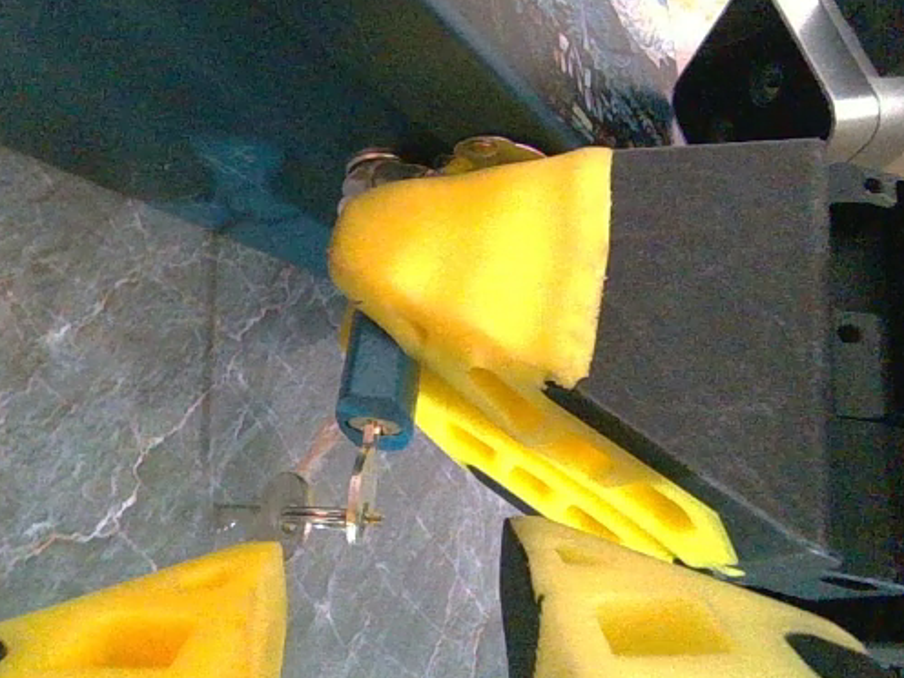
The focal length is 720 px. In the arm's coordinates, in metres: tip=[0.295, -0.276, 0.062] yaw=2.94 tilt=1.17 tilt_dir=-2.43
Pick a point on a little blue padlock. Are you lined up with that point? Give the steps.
Little blue padlock: at (378, 385)
Where the gripper would land if lowered straight down: (148, 558)
Offset right in the picture ≈ -0.003 m
Offset up in the picture ≈ 0.022 m
Picture right, in the arm's axes = (cos(yaw), sin(yaw)) = (cos(2.94), sin(2.94)) = (-0.980, 0.200)
Picture up, in the arm's axes = (-sin(yaw), cos(yaw)) = (-0.200, -0.980)
Move = offset right · picture right + offset up · picture up = -0.003 · (-0.980, 0.200) + 0.022 · (-0.200, -0.980) = (-0.001, -0.022) m
New position = tip + move = (0.295, -0.276) + (-0.001, -0.022) = (0.294, -0.298) m
Length of the move = √((-0.001)² + (-0.022)²) = 0.022 m
Lined up (within 0.02 m)? 0.022 ≥ 0.02, so no
